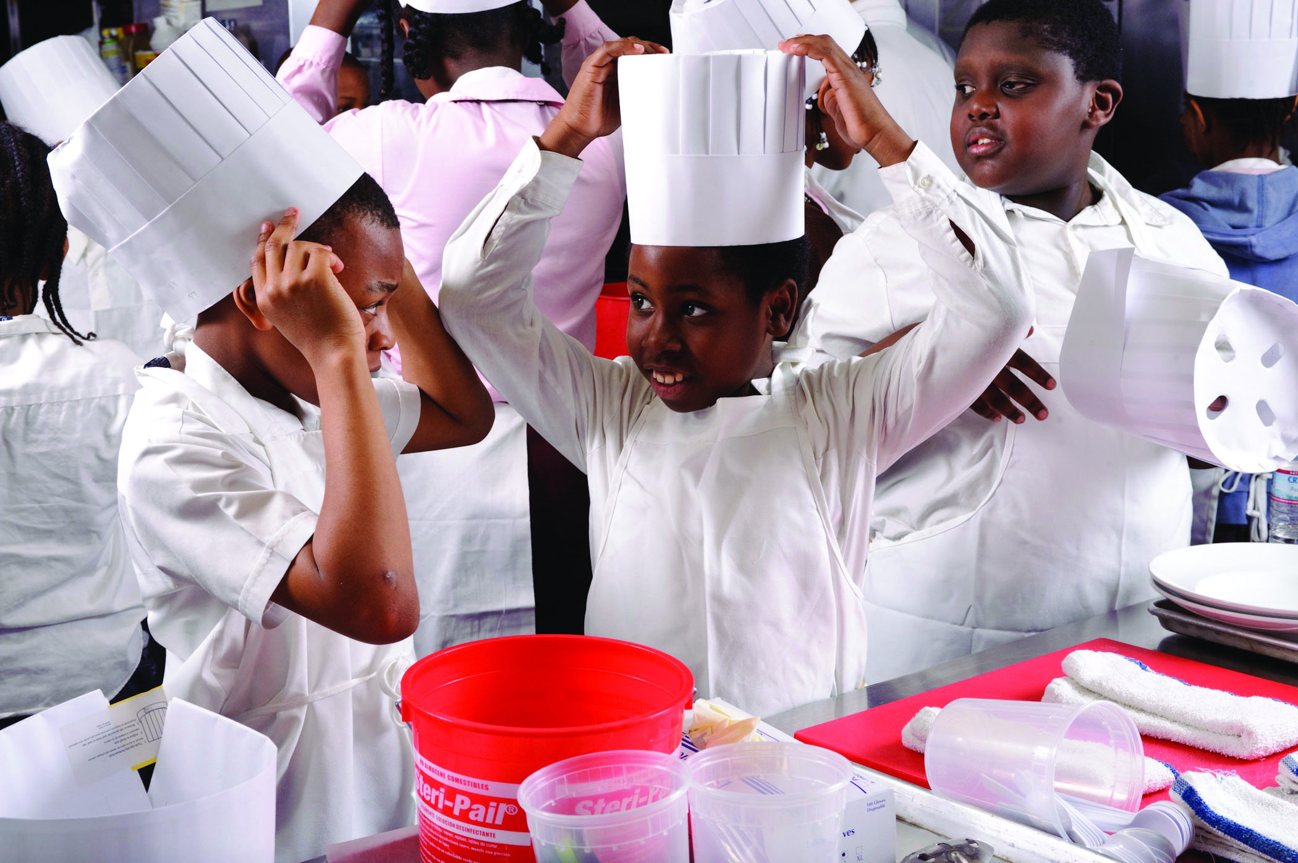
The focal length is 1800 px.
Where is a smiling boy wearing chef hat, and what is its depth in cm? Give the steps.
Position in the image: (706, 374)
Endpoints: (685, 57), (769, 711)
Apparent span = √((769 − 685)² + (711 − 57)²) = 659 px
Physical span ≈ 81.2 cm
Distance from the camera = focal length × physical span ÷ apparent span = 1800 × 81.2 ÷ 659 = 221.8 cm
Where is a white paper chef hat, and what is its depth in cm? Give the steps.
Position in the image: (195, 169)
Endpoints: (91, 236), (296, 104)
Apparent span = √((296 − 91)² + (236 − 104)²) = 244 px
Physical span ≈ 26.9 cm
Distance from the camera = focal length × physical span ÷ apparent span = 1800 × 26.9 ÷ 244 = 198.4 cm
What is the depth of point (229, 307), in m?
2.077
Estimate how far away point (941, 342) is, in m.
2.149
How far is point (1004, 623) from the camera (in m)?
2.714
